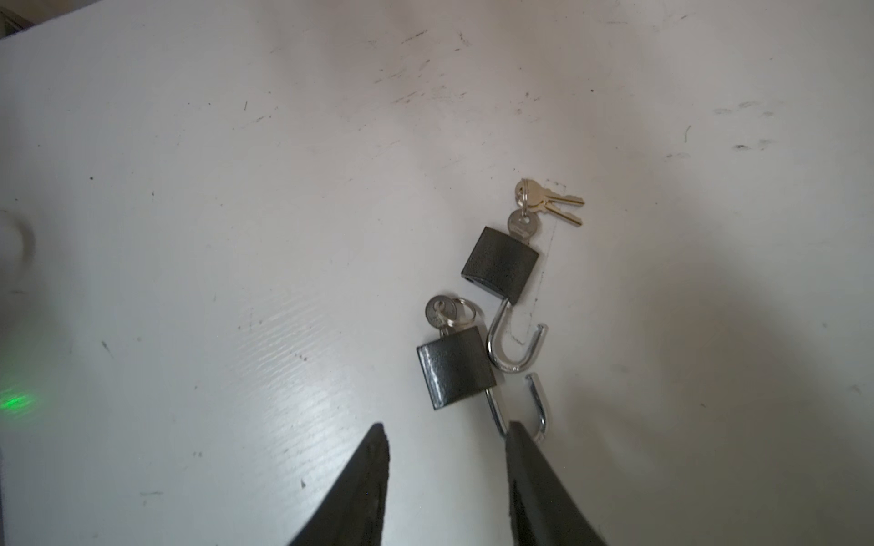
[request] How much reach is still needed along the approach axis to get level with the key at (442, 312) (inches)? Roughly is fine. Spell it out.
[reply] Three inches.
